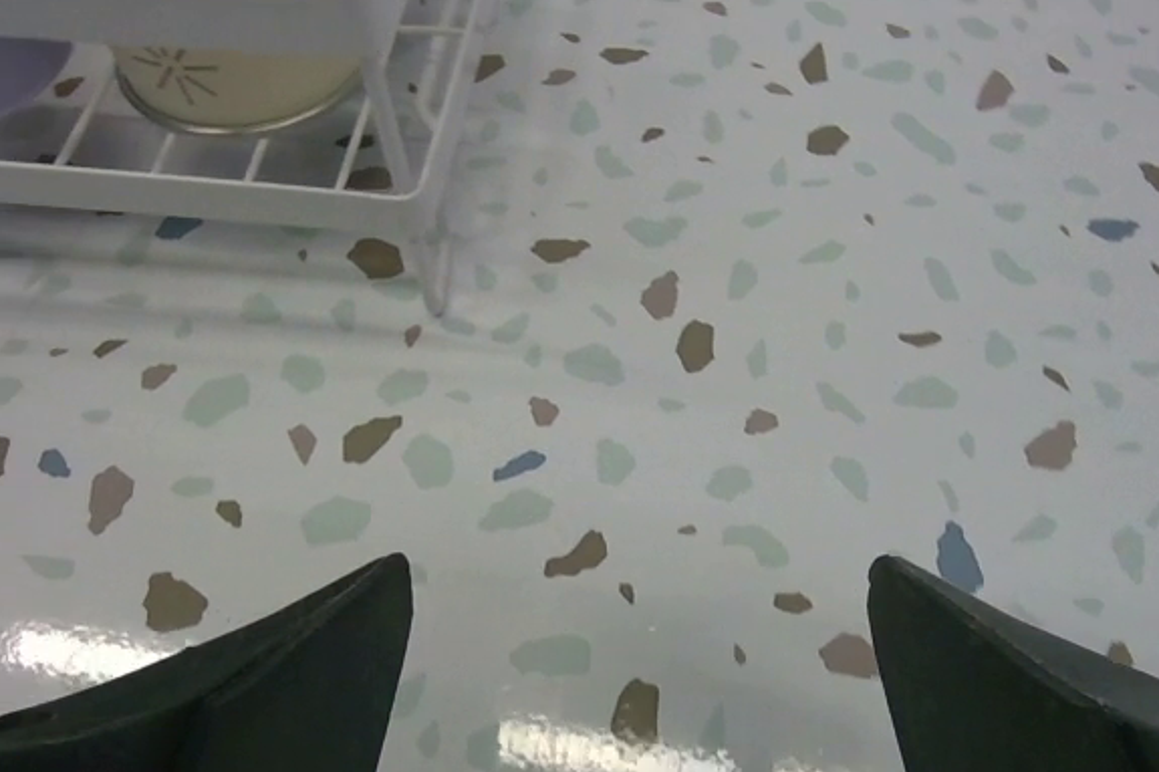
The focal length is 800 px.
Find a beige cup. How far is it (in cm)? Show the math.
Pixel: (196, 91)
Opposite edges: (121, 87), (339, 99)
Apparent size = √((339 − 121)² + (99 − 87)²) = 218 px
True size ≈ 6.2 cm
Depth = focal length × true size / apparent size = 800 × 6.2 / 218 = 22.8 cm
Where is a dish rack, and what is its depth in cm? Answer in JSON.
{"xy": [125, 152], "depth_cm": 28.5}
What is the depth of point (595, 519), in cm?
22.9
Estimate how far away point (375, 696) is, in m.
0.131
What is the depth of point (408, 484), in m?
0.231
